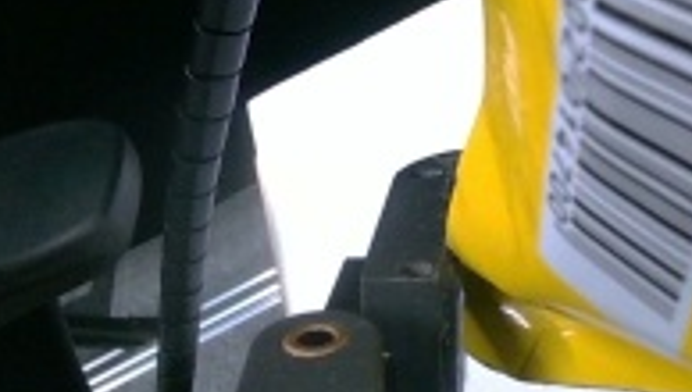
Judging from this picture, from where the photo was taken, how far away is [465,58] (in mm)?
341

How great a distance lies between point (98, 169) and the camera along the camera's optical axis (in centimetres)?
28.8

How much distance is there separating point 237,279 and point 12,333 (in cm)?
108.6

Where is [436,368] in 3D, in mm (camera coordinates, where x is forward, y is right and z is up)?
(85, 10, -19)

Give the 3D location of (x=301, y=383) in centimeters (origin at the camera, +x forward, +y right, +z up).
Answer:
(7.3, -0.4, -1.7)

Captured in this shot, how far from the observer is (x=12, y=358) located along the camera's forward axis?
313 millimetres

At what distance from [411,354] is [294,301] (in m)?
0.209

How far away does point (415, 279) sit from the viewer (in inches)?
3.35

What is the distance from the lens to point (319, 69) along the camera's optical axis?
1.281ft

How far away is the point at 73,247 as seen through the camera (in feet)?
0.874

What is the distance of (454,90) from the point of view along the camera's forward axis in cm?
32.9

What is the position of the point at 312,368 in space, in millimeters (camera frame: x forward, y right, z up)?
(75, -3, -16)

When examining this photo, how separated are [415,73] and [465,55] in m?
0.024

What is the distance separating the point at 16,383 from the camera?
31.8cm

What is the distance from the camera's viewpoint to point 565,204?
0.209ft
